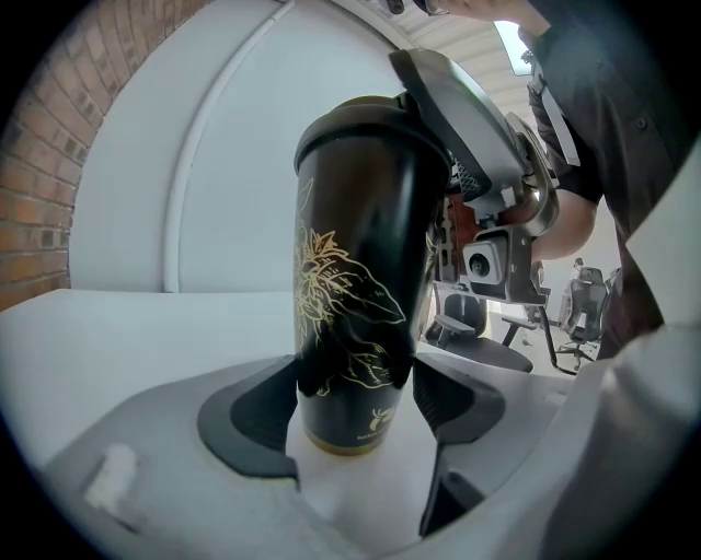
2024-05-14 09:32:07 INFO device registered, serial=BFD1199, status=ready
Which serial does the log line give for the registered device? The serial is BFD1199.
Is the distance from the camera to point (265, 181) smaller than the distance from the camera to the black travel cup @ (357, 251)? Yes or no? no
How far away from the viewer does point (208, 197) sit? roughly 354mm
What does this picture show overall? A fisheye view shows a black lidded cup with gold floral line art standing on a white surface between two gripper fingers, with another device with a small camera beside it, a person in dark clothing at the right, and office chairs in the background.
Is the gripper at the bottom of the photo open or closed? It is partly open, with its two fingers on either side of the cup.
